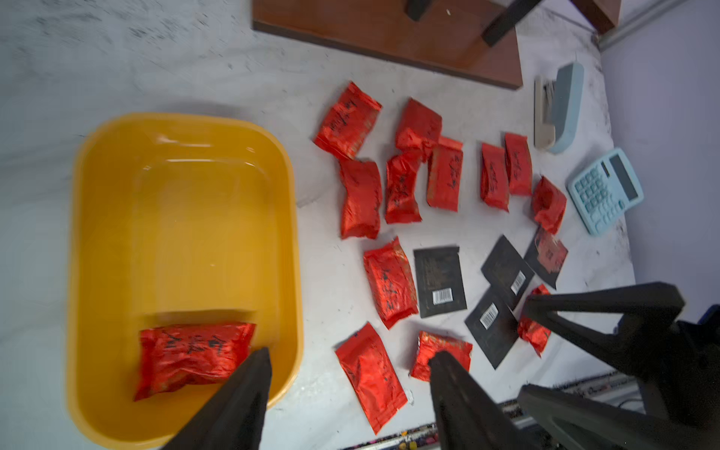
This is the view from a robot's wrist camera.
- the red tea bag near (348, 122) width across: 2.2 inches
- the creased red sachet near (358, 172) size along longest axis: 3.6 inches
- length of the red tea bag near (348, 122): 3.7 inches
